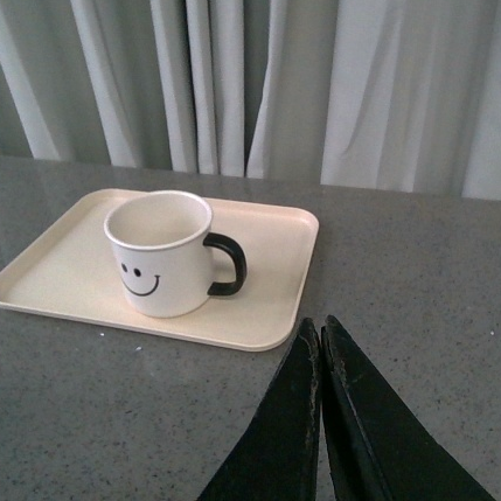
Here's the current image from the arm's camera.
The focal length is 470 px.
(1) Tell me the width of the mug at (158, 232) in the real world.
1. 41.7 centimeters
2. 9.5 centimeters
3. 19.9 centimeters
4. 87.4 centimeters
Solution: 2
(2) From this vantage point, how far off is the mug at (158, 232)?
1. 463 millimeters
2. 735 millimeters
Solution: 1
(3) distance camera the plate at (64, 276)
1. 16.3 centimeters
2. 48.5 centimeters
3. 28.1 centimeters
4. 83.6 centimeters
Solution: 2
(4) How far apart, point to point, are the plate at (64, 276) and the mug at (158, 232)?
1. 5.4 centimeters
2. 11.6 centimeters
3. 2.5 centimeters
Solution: 2
